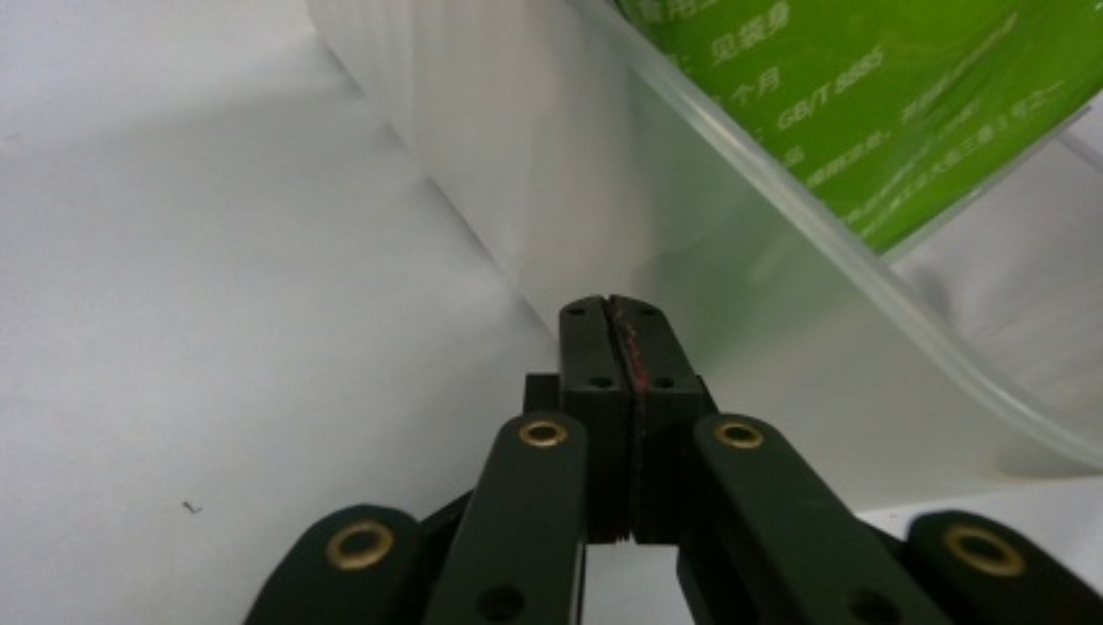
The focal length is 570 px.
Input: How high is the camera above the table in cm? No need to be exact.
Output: 14 cm
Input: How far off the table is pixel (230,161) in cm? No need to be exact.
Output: 0 cm
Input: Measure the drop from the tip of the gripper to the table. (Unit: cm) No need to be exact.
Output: 4 cm
